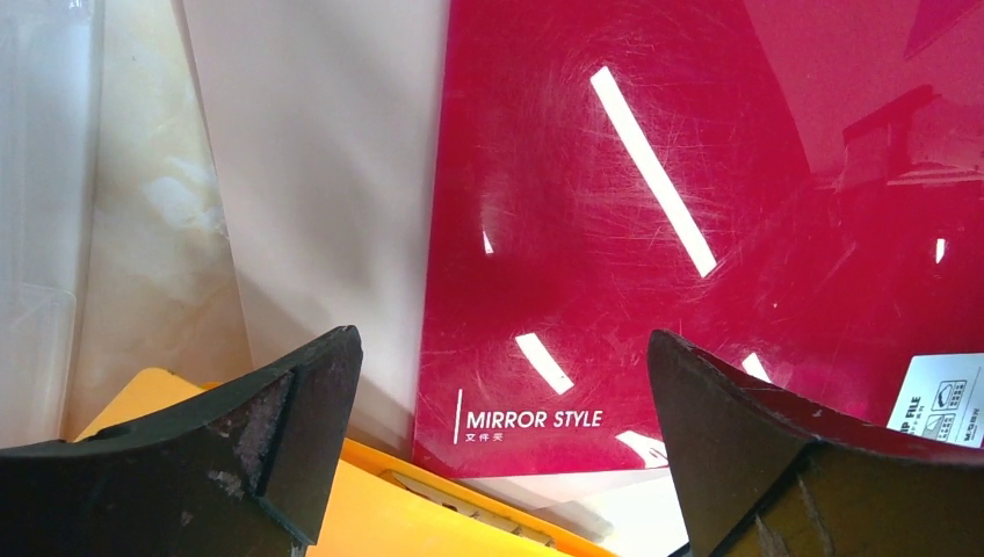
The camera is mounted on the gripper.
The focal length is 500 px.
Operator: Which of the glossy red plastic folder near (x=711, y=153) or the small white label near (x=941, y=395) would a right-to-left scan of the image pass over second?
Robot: the glossy red plastic folder
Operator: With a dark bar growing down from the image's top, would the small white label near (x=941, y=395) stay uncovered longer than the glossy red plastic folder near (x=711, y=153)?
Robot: yes
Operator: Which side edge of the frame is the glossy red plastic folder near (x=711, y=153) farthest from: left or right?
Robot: left
